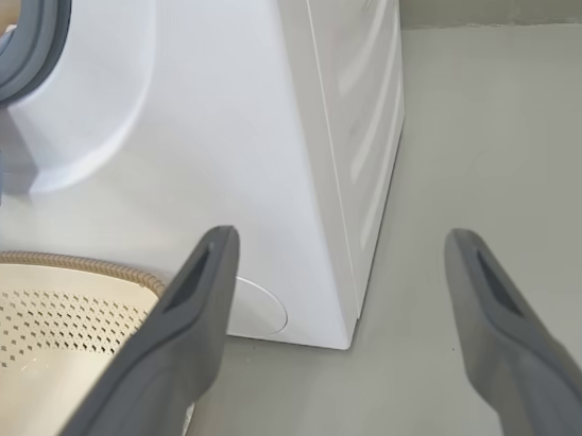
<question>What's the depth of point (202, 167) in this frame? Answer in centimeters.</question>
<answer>approx. 36.5 centimetres</answer>
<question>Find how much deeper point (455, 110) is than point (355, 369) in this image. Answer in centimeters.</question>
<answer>approx. 23.6 centimetres</answer>
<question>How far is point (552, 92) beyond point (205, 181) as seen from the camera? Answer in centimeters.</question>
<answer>approx. 34.6 centimetres</answer>
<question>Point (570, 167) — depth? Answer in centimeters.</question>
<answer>approx. 61.6 centimetres</answer>
